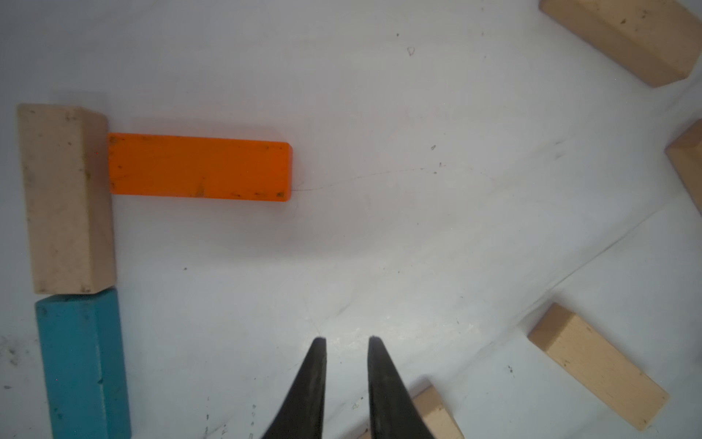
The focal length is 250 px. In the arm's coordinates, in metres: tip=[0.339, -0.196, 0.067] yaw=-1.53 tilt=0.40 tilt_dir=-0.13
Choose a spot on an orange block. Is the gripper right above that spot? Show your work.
Orange block: pixel (157, 165)
Spot straight below the gripper: (341, 295)
Offset right in the picture ≈ -0.093 m
Offset up in the picture ≈ 0.071 m
Picture right, in the arm's axes = (cos(yaw), sin(yaw)) = (cos(-1.53), sin(-1.53)) = (0.041, -0.999)
Picture up, in the arm's axes = (-sin(yaw), cos(yaw)) = (0.999, 0.041)
Move = offset right * picture right + offset up * picture up = -0.093 * (0.041, -0.999) + 0.071 * (0.999, 0.041) = (0.067, 0.096) m
New position = tip + move = (0.339, -0.196) + (0.067, 0.096) = (0.406, -0.100) m
Length of the move = sqrt(0.067^2 + 0.096^2) = 0.117 m
Lined up (within 0.02 m)? 0.117 >= 0.02, so no
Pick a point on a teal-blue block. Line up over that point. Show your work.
Teal-blue block: pixel (76, 321)
Spot straight below the gripper: (341, 295)
Offset right in the picture ≈ -0.140 m
Offset up in the picture ≈ -0.005 m
Picture right, in the arm's axes = (cos(yaw), sin(yaw)) = (cos(-1.53), sin(-1.53)) = (0.041, -0.999)
Picture up, in the arm's axes = (-sin(yaw), cos(yaw)) = (0.999, 0.041)
Move = offset right * picture right + offset up * picture up = -0.140 * (0.041, -0.999) + (-0.005) * (0.999, 0.041) = (-0.011, 0.140) m
New position = tip + move = (0.339, -0.196) + (-0.011, 0.140) = (0.328, -0.056) m
Length of the move = sqrt((-0.011)^2 + 0.140^2) = 0.140 m
Lined up before moving (within 0.02 m)? 0.140 >= 0.02, so no
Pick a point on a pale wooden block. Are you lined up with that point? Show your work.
Pale wooden block: pixel (62, 133)
Spot straight below the gripper: (341, 295)
Offset right in the picture ≈ -0.138 m
Offset up in the picture ≈ 0.086 m
Picture right, in the arm's axes = (cos(yaw), sin(yaw)) = (cos(-1.53), sin(-1.53)) = (0.041, -0.999)
Picture up, in the arm's axes = (-sin(yaw), cos(yaw)) = (0.999, 0.041)
Move = offset right * picture right + offset up * picture up = -0.138 * (0.041, -0.999) + 0.086 * (0.999, 0.041) = (0.080, 0.141) m
New position = tip + move = (0.339, -0.196) + (0.080, 0.141) = (0.419, -0.055) m
Length of the move = sqrt(0.080^2 + 0.141^2) = 0.162 m
Lined up (within 0.02 m)? 0.162 >= 0.02, so no
